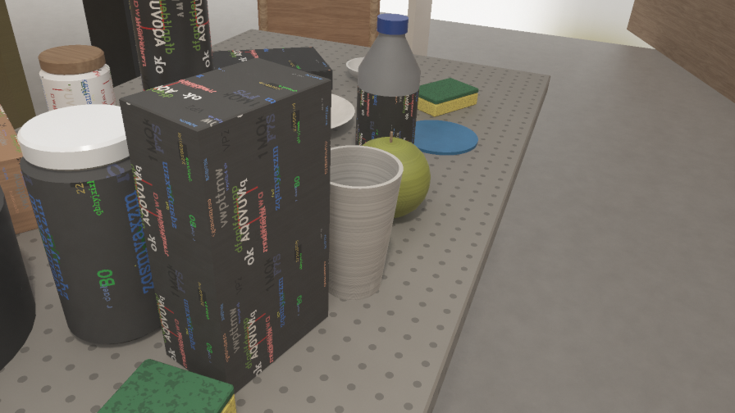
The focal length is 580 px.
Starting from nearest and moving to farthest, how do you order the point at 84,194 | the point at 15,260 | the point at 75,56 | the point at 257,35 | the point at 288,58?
the point at 84,194 → the point at 15,260 → the point at 75,56 → the point at 288,58 → the point at 257,35

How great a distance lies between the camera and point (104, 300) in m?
0.376

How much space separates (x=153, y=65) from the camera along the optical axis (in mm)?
681

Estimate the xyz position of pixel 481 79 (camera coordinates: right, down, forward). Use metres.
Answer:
(0.182, -0.204, 0.929)

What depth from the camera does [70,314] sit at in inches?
15.31

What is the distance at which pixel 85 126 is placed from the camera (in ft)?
1.144

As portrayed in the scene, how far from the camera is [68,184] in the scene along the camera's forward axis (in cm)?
33.1

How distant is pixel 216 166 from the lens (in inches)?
11.36

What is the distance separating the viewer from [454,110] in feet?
2.638

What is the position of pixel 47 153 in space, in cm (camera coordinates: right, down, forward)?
(-17.9, -3.0, 32.4)

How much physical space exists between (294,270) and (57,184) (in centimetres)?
14.8

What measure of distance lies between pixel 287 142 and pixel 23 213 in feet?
1.028

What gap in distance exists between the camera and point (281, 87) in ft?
1.066

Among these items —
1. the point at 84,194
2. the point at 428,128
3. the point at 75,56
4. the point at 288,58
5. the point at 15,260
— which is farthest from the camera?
the point at 288,58

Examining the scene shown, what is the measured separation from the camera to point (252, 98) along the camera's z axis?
308mm

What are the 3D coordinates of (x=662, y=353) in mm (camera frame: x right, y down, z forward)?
(836, 417, 1639)

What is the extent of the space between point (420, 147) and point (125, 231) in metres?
0.403

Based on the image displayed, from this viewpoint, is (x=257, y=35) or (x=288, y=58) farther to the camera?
(x=257, y=35)

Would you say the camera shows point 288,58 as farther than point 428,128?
Yes

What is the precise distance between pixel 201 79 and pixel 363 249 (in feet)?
0.552

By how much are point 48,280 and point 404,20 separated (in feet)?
1.248

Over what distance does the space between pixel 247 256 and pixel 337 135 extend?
0.405 m
